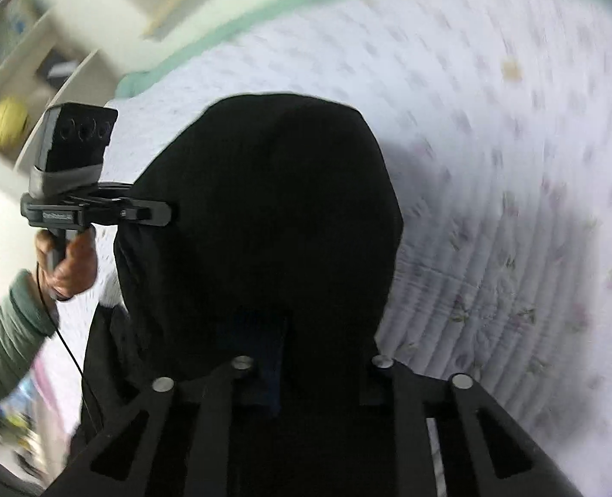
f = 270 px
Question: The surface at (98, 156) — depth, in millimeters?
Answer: 195 mm.

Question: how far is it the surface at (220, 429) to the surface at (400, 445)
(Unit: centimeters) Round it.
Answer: 4 cm.

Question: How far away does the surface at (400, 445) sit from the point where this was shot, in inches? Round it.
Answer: 2 in.

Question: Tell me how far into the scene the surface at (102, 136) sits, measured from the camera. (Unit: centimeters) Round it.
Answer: 19 cm.

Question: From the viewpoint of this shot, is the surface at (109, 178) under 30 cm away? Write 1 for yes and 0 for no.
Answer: 0

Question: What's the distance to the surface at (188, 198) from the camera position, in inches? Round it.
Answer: 6 in.

